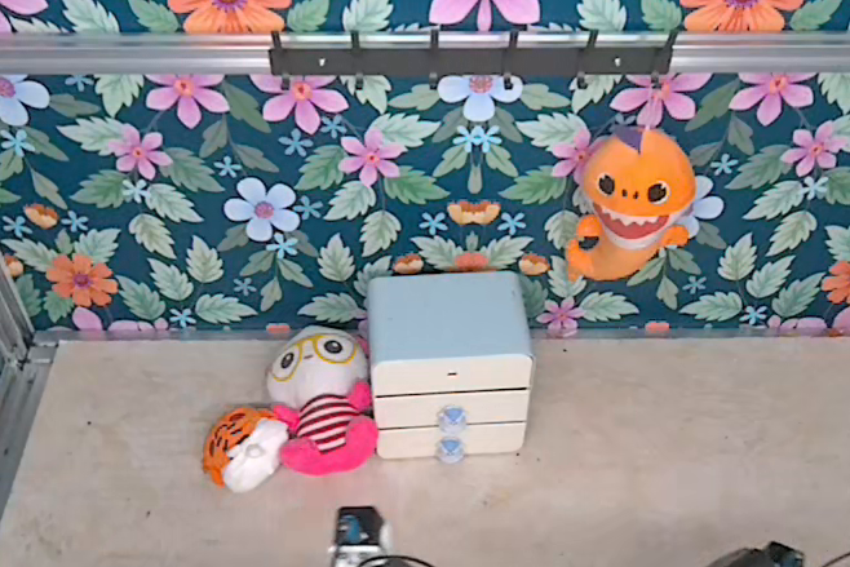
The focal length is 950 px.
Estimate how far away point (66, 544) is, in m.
1.03
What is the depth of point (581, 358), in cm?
121.2
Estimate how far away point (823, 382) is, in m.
1.20
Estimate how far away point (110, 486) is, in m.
1.09
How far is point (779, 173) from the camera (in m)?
1.09
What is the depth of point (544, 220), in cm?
114.2
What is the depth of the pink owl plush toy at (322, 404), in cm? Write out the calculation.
Actual size: about 18.5 cm
Opposite edges: (322, 327), (322, 481)
Size in the image = 481 - 327 = 154 px
Depth = focal length * actual size / size in the image = 950 * 18.5 / 154 = 114.1 cm
